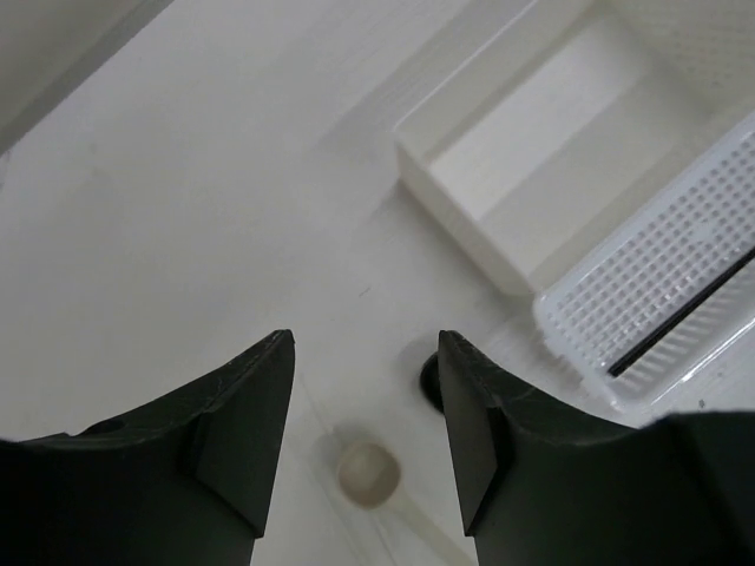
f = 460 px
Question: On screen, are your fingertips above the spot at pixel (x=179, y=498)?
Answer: Yes.

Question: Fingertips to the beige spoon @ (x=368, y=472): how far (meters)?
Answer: 0.221 m.

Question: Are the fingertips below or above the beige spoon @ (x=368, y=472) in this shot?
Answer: Above.

